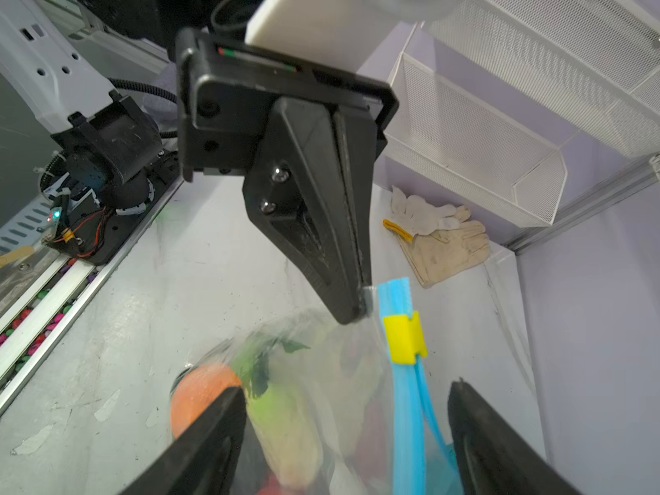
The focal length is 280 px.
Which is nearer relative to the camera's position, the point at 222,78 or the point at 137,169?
the point at 222,78

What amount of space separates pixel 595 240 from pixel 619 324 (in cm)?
16.5

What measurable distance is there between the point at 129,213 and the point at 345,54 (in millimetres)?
402

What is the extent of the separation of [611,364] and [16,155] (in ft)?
3.08

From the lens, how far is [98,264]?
0.37 meters

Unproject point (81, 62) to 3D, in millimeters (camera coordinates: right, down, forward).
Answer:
(-247, -174, 285)

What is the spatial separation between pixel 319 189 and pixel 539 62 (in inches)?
13.44

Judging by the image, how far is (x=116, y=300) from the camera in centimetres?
36.2

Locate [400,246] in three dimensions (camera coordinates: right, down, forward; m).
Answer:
(0.142, -0.002, 0.550)

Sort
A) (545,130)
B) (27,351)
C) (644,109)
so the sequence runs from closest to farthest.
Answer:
(644,109) → (27,351) → (545,130)

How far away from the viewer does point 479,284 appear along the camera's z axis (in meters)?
0.57

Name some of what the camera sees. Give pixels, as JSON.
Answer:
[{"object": "light-blue zipper", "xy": [406, 407]}, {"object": "zip-top bag", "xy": [338, 356]}]

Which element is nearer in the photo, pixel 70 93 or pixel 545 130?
pixel 70 93

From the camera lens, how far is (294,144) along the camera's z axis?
0.10 meters

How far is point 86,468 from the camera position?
291 mm

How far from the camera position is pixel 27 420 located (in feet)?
0.96

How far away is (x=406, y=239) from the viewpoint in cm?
55.5

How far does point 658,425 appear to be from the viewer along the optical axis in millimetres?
362
